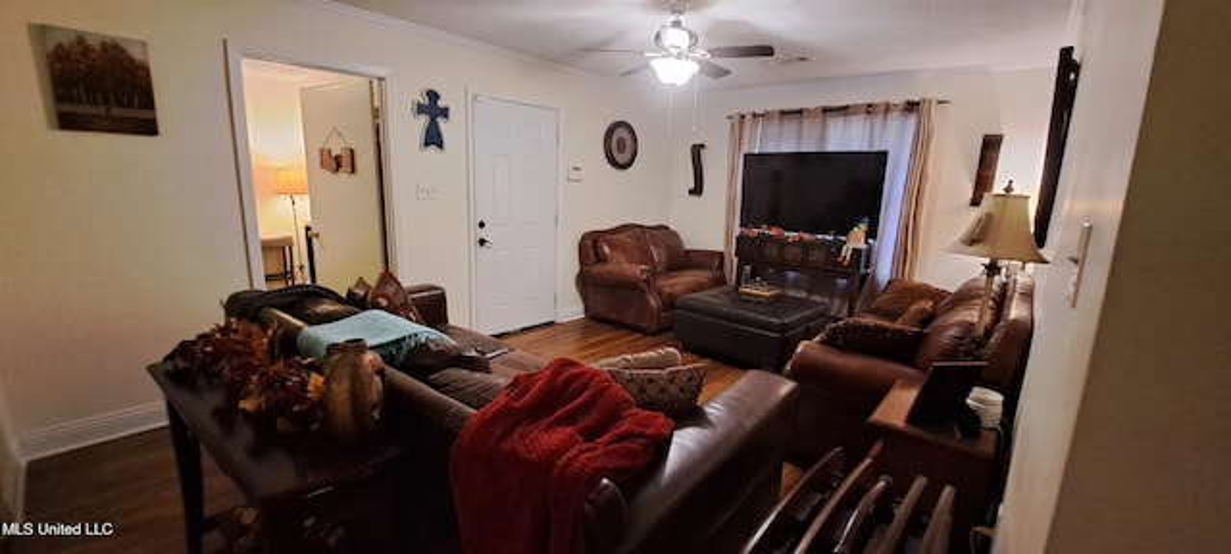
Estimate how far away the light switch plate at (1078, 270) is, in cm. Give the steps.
Edges: (1087, 222), (1069, 306)
True size ≈ 14.1 cm
Size in the image = √((1087 − 1069)² + (306 − 222)²) = 86 px
Focal length ≈ 490 px
Depth = focal length × true size / size in the image = 490 × 14.1 / 86 = 80.3 cm
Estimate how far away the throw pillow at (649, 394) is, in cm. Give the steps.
Edges: (607, 372), (705, 368)
True size ≈ 28.6 cm
Size in the image = √((705 − 607)² + (372 − 368)²) = 98 px
Depth = focal length × true size / size in the image = 490 × 28.6 / 98 = 143.0 cm
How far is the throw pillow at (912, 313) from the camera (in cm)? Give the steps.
Edges: (905, 326), (932, 300)
True size ≈ 19.0 cm
Size in the image = √((932 − 905)² + (326 − 300)²) = 37 px
Depth = focal length × true size / size in the image = 490 × 19.0 / 37 = 251.6 cm
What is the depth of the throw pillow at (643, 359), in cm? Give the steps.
Edges: (597, 367), (681, 353)
True size ≈ 27.4 cm
Size in the image = √((681 − 597)² + (367 − 353)²) = 85 px
Depth = focal length × true size / size in the image = 490 × 27.4 / 85 = 158.0 cm
